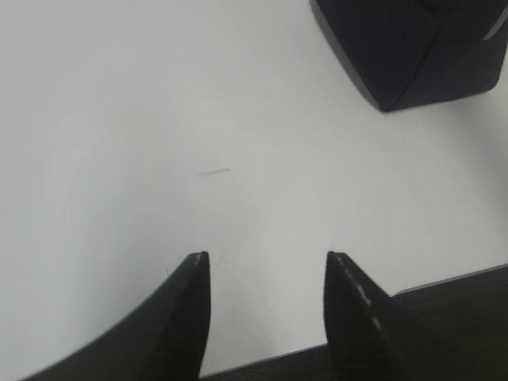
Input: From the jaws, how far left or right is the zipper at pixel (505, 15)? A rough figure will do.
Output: Right: 22 centimeters
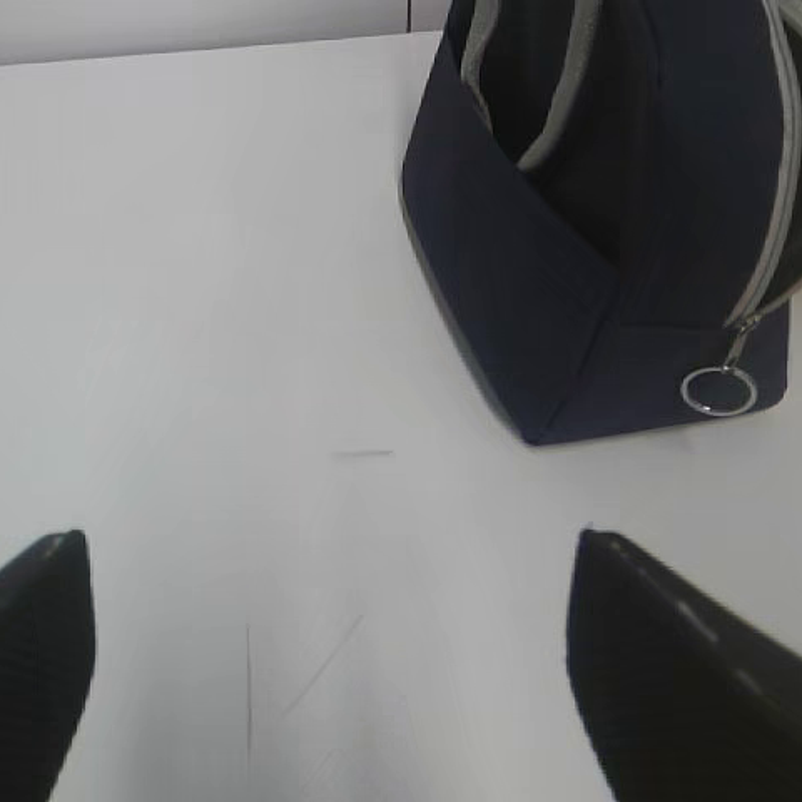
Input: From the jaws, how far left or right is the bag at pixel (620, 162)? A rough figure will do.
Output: Right: 12 centimeters
